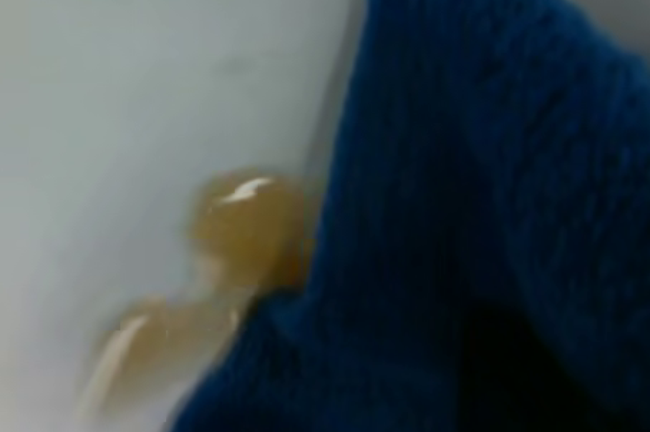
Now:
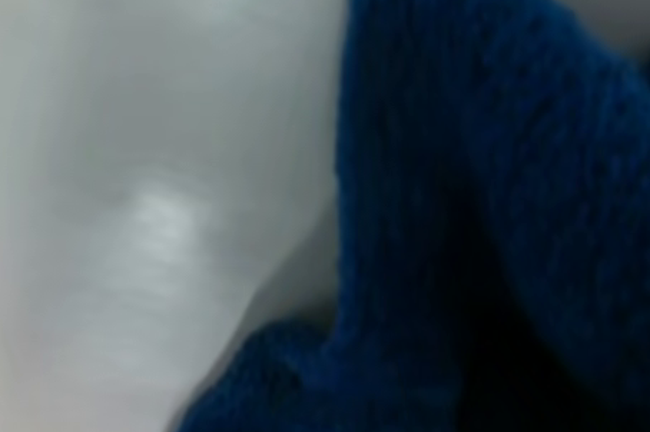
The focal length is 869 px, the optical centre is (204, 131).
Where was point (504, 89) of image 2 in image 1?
moved
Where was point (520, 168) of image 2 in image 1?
moved
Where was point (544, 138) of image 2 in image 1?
moved
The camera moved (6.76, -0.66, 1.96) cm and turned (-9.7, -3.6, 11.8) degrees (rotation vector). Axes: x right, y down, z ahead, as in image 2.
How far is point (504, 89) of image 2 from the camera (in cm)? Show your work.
In image 1: it moved, so can't triangulate
Depth by eye ≈ 10.6 cm
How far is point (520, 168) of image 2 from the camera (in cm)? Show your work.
In image 1: it moved, so can't triangulate
Depth by eye ≈ 10.6 cm
